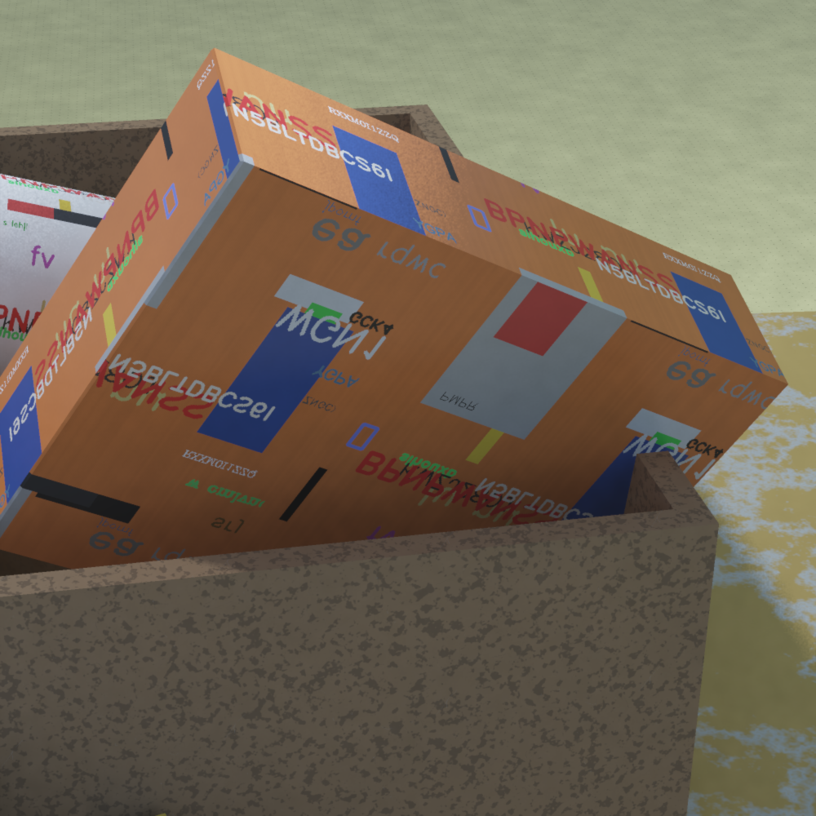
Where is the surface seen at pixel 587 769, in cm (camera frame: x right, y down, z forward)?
(5.9, 12.0, 66.3)

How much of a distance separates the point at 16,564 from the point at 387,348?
33.3 centimetres

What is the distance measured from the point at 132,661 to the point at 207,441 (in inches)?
2.82

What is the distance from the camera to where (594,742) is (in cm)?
65.8

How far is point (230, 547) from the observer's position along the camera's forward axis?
65.6cm

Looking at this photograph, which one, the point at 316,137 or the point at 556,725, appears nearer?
the point at 316,137

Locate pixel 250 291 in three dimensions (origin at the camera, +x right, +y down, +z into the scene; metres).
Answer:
(-0.046, -0.034, 0.584)

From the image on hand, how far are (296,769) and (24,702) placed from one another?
91 millimetres

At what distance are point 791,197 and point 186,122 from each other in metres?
2.529

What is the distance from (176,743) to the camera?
0.621 meters

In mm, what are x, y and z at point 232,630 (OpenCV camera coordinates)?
(-53, 67, 606)

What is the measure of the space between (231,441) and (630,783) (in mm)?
180

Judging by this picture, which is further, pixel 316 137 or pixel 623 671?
pixel 623 671

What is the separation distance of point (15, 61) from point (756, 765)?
2.940 metres

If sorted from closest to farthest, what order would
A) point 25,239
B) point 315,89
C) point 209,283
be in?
point 209,283 → point 25,239 → point 315,89

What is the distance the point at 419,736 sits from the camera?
0.641m

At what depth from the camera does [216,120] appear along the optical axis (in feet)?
1.884

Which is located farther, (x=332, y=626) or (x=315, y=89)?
(x=315, y=89)

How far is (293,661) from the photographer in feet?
2.021

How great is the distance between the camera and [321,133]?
59.3cm

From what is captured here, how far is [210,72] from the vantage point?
588 mm

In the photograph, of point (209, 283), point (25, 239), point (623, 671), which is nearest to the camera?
point (209, 283)

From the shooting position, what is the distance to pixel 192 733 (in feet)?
2.035
